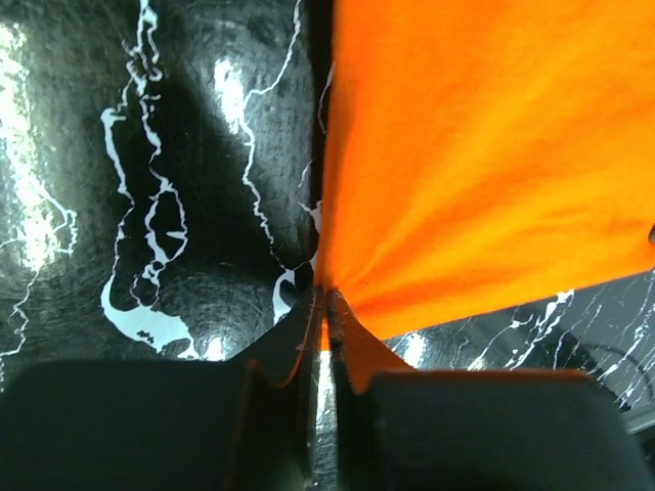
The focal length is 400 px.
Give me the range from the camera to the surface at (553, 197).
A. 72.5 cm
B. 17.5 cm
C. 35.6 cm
B
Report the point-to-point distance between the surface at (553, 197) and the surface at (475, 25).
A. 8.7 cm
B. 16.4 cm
A
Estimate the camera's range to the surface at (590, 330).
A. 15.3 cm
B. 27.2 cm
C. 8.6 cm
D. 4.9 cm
B
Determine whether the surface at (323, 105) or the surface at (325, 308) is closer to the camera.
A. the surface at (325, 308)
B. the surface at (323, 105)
B
